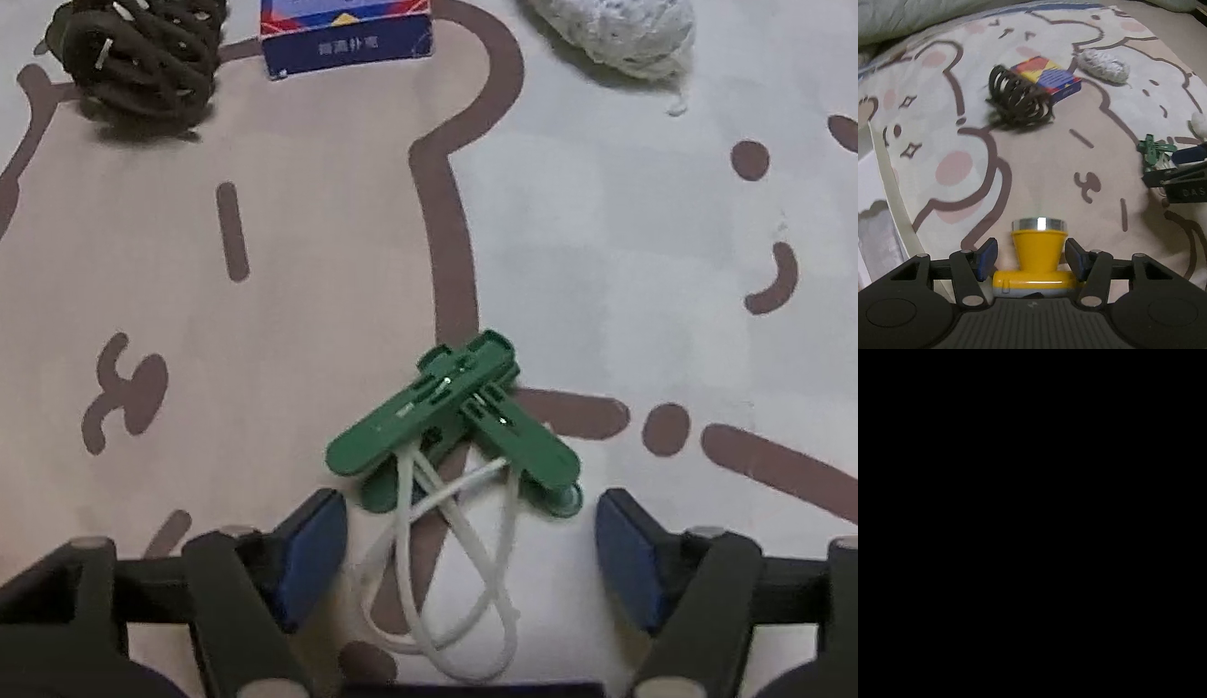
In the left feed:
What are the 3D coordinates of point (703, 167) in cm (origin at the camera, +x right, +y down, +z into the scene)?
(8.4, -5.6, 19.3)

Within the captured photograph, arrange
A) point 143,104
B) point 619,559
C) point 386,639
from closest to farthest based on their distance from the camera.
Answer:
point 619,559
point 386,639
point 143,104

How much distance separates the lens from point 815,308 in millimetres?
174

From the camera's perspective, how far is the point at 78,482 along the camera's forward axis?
0.176 m

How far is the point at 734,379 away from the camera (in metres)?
0.170

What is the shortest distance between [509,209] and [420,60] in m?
0.067

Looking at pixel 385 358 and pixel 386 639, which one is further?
pixel 385 358

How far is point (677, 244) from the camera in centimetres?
18.5

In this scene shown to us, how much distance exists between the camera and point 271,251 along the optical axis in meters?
0.195

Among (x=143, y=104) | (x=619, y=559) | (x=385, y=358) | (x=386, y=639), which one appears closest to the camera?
(x=619, y=559)

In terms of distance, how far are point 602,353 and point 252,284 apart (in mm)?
100

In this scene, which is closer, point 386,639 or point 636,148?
point 386,639

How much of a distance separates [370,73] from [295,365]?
0.343 ft

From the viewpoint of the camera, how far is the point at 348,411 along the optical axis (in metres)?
0.177

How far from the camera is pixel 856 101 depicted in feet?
0.651

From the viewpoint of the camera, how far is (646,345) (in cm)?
17.5

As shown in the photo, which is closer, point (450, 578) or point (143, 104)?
point (450, 578)

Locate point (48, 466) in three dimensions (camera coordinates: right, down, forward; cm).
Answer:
(-11.4, 3.5, 17.8)

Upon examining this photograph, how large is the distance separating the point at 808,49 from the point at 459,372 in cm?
18.4

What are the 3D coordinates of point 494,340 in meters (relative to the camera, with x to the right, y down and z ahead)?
(0.016, -0.002, 0.164)

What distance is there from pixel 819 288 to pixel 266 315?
16.1 centimetres

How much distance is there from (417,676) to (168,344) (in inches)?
4.47

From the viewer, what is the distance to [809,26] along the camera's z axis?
21.2 centimetres
